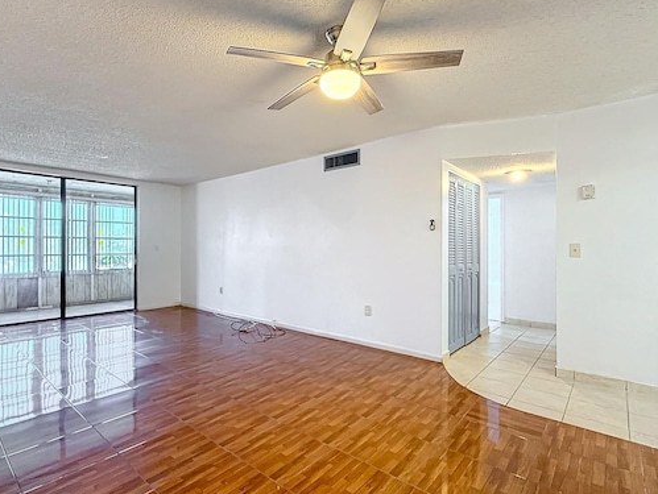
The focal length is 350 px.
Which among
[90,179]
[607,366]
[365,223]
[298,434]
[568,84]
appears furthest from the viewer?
[90,179]

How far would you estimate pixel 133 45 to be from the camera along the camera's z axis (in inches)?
81.5

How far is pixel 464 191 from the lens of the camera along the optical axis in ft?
15.1

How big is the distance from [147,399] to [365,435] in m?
1.78

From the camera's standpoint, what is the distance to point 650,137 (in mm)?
3200

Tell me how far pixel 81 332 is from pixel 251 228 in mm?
2975

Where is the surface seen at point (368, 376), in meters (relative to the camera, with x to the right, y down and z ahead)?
(0.37, 1.26, 3.51)

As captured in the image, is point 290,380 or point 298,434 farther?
point 290,380

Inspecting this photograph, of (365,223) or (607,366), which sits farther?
(365,223)

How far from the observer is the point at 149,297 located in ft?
22.4

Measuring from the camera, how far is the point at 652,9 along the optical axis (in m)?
1.98

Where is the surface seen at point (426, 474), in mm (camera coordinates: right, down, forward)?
(525, 1256, 2019)

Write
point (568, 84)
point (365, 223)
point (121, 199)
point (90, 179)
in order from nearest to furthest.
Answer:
point (568, 84) → point (365, 223) → point (90, 179) → point (121, 199)

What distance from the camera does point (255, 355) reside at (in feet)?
13.3

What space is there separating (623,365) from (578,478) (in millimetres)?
1770

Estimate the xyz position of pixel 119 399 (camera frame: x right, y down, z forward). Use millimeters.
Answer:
(-1734, 1258, 2786)

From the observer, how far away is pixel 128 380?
3201 millimetres

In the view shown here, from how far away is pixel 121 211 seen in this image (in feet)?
24.2

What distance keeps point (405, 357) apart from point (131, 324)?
14.0ft

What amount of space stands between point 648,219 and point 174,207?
7.19m

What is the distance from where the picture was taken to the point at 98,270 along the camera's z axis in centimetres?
717

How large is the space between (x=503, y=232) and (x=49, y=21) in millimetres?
6321

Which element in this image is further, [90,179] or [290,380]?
[90,179]
